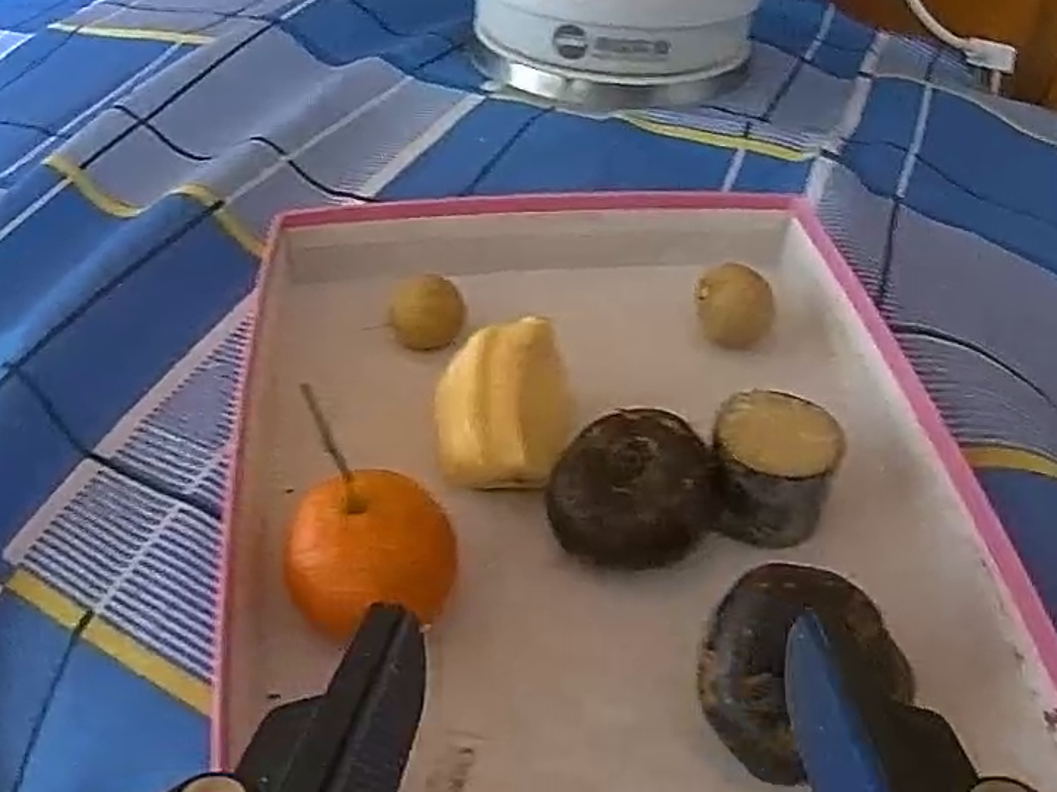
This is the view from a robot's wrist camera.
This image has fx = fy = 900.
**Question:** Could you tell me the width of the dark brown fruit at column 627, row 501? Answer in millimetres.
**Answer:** Close to 42 millimetres.

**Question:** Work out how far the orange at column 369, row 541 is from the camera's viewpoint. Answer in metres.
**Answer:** Its depth is about 0.190 metres.

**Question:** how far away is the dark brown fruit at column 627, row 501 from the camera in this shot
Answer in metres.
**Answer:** The dark brown fruit at column 627, row 501 sits about 0.217 metres away.

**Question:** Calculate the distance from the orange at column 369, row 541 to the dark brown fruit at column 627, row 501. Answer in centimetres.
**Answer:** Somewhere around 6.4 centimetres.

